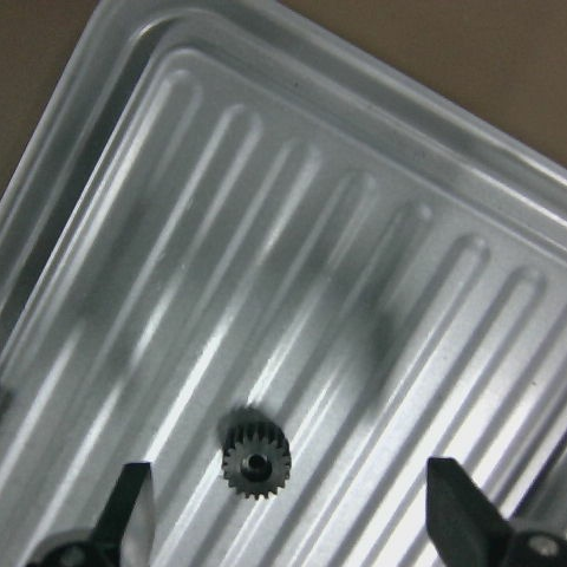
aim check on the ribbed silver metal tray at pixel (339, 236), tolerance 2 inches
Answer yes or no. no
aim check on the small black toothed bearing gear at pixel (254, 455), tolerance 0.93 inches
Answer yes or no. yes
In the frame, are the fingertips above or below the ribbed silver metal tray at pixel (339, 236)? below
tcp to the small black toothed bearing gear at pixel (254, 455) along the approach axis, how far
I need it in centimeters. 1.2 centimeters
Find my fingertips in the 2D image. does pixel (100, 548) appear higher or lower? lower
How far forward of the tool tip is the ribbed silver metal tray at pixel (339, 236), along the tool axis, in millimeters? 18 millimeters
